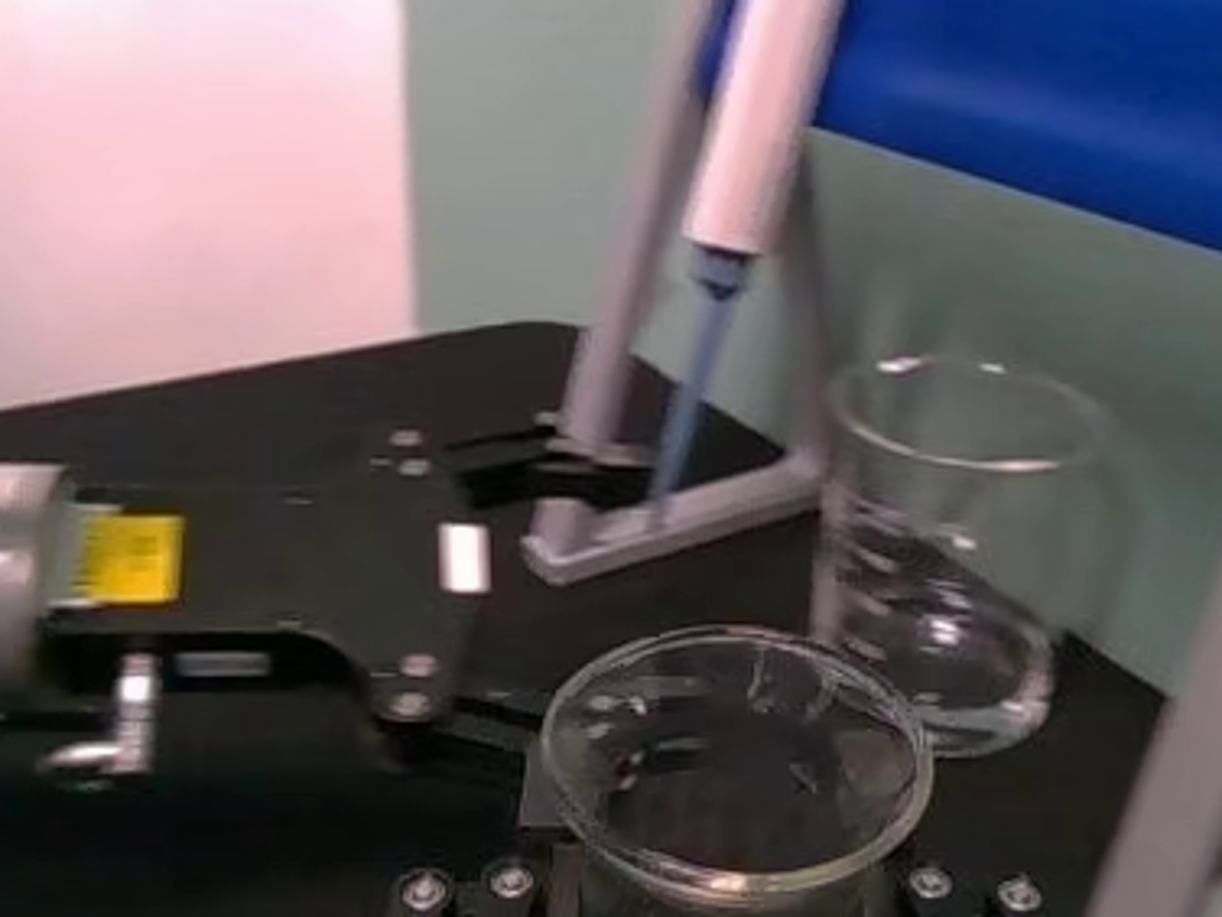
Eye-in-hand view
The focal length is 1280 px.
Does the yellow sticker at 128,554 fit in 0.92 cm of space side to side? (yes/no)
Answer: No
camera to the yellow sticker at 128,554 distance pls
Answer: The camera is 11.4 in from the yellow sticker at 128,554.
